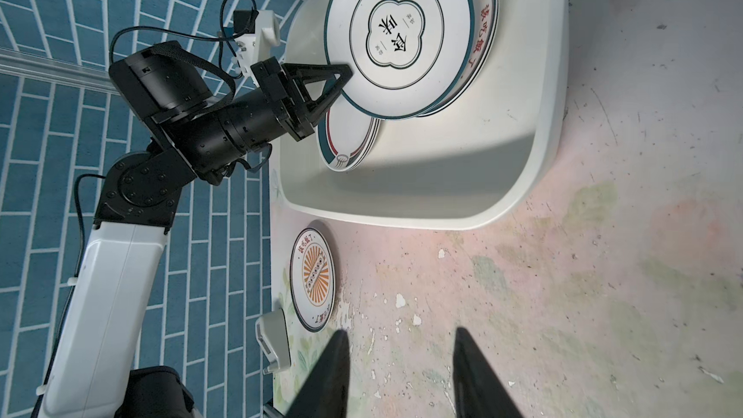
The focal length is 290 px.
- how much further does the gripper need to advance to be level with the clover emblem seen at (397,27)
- About 0.320 metres.
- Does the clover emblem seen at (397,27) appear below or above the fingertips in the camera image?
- Above.
